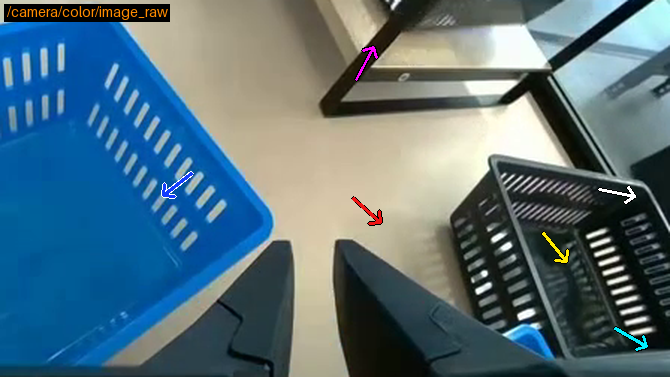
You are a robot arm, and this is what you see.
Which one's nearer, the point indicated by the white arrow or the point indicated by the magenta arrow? The point indicated by the magenta arrow.
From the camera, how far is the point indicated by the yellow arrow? Around 35.9 centimeters.
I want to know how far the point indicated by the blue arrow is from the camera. Around 20.0 centimeters.
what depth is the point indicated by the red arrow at Around 27.8 centimeters.
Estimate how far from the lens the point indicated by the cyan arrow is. Around 32.8 centimeters.
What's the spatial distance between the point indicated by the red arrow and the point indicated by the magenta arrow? Around 9.5 centimeters.
